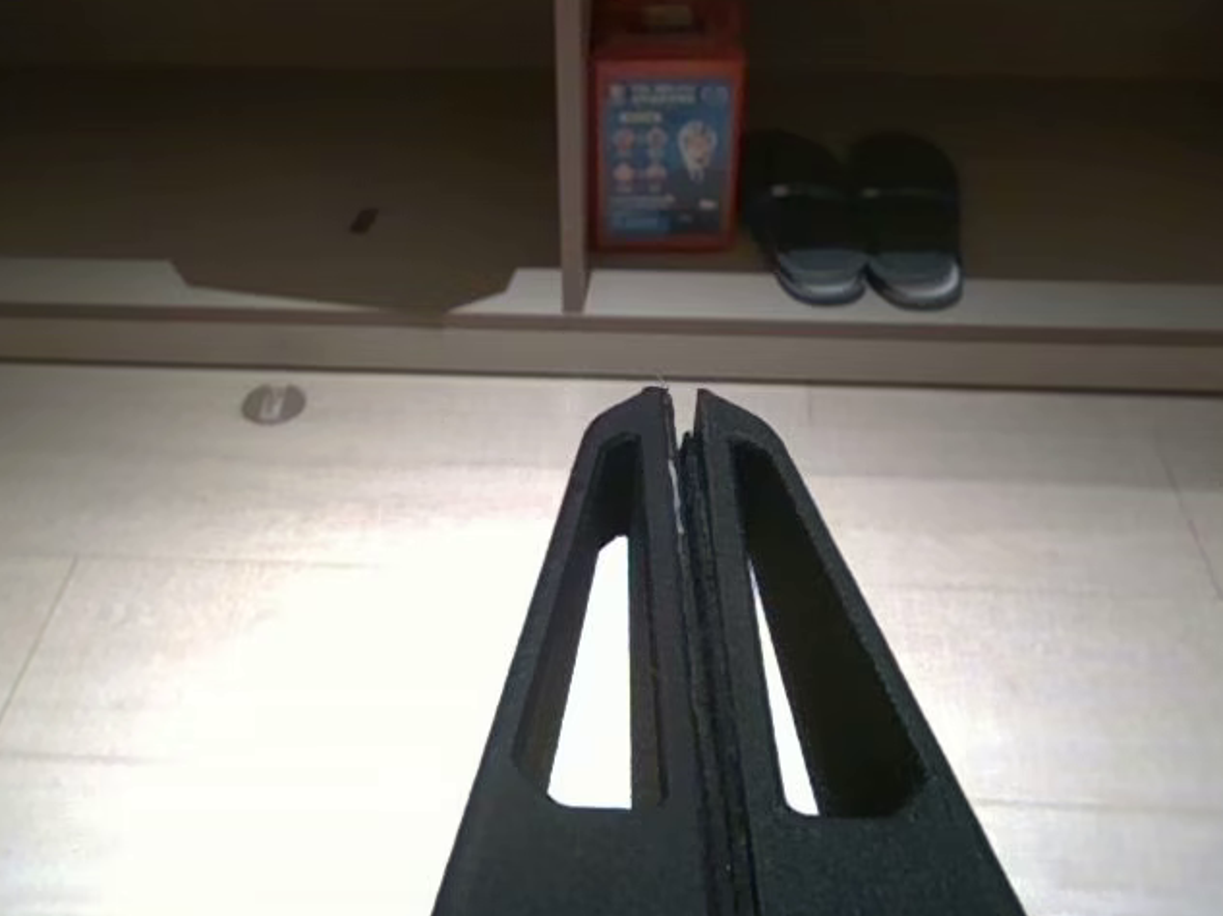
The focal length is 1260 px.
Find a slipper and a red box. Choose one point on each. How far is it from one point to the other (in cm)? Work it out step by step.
Slipper: at (903, 171), depth ≈ 125.7 cm
Red box: at (663, 35), depth ≈ 113.7 cm
Gap in the image plane ≈ 26.7 cm
Depth gap = 125.7 − 113.7 = 12.0 cm
Total distance = √(gap in the image plane² + depth gap²) = √(26.7² + 12.0²) = 29.3 cm
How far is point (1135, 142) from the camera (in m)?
1.36
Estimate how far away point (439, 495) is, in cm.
108.3
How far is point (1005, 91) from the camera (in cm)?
144.5
